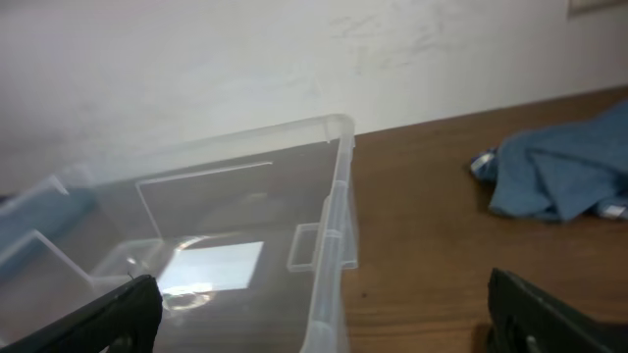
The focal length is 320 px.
The container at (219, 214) is located 354mm from the end effector's fingertips.
Only counting the approach direction, the cloth at (556, 167) is forward of the fingertip plane by 230mm.
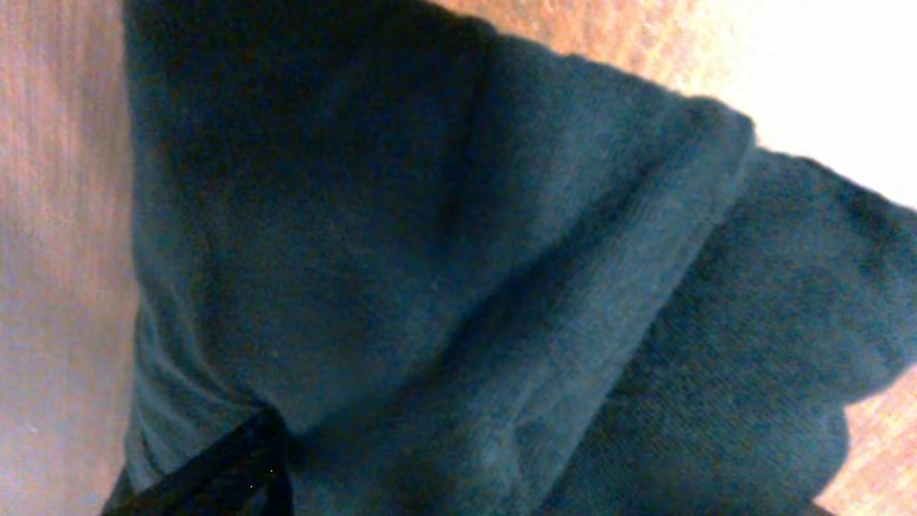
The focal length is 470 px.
The garment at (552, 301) is located 40mm from the end effector's fingertips.
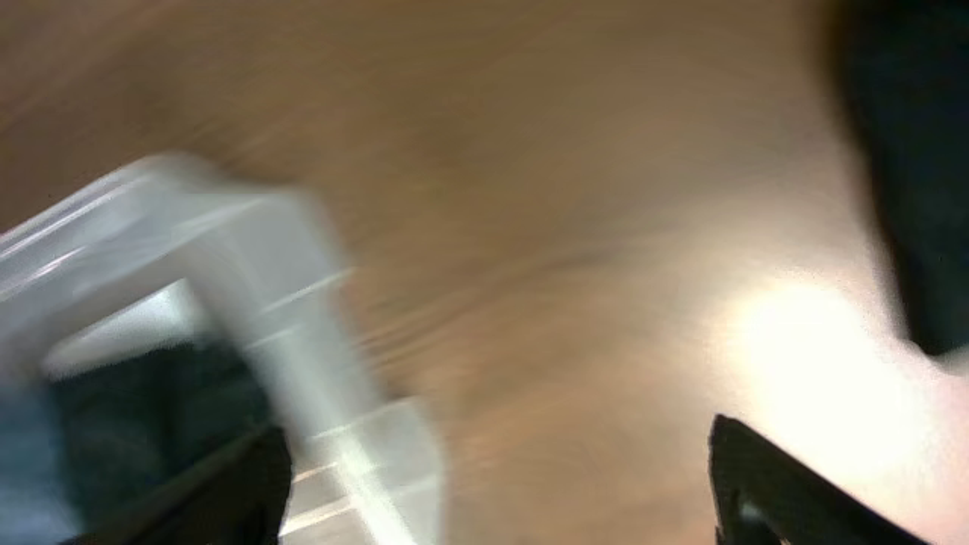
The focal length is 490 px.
The dark garment at (903, 50) is located 346mm from the end effector's fingertips.
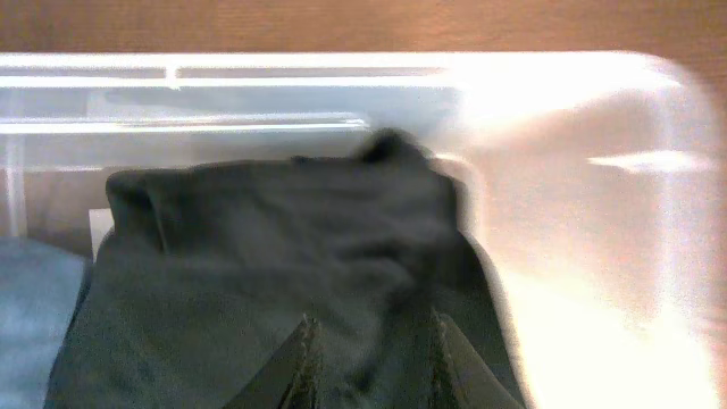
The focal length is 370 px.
The dark garment at (251, 244) is located 91mm from the end effector's fingertips.
